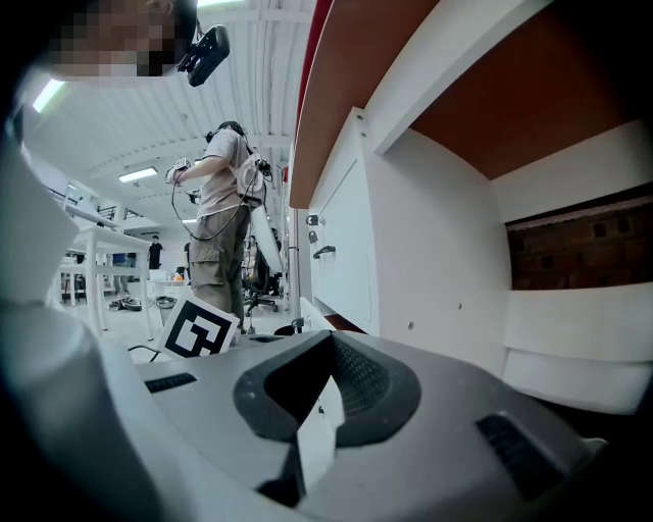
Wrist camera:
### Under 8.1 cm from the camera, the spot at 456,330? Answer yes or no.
no

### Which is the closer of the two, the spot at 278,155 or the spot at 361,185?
spot at 361,185

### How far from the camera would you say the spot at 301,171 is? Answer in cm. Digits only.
30.1

